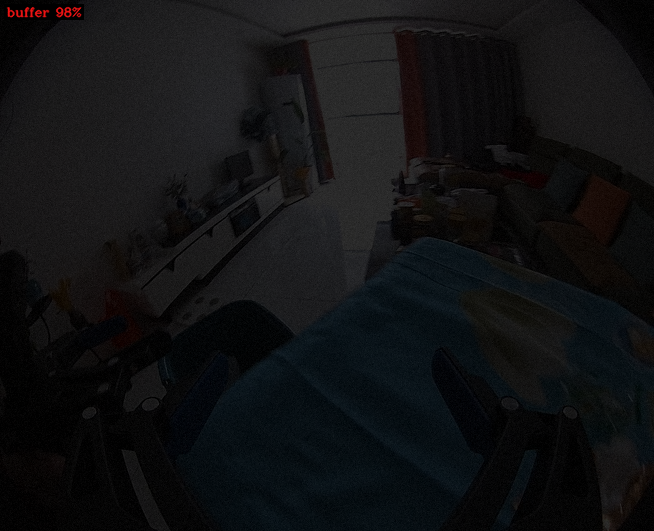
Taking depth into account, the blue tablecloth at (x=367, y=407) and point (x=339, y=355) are six centimetres apart.
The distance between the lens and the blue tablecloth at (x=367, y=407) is nineteen centimetres.
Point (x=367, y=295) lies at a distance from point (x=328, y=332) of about seven centimetres.
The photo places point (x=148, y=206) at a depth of one hundred fifty-three centimetres.
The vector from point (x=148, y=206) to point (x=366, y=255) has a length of one hundred seventy-six centimetres.
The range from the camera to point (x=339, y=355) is twenty-four centimetres.
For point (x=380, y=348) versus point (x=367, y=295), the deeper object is point (x=367, y=295).
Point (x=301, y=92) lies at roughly two hundred seventy-three centimetres from the camera.
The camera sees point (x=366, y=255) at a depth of one hundred eighty-three centimetres.
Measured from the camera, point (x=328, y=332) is twenty-six centimetres away.
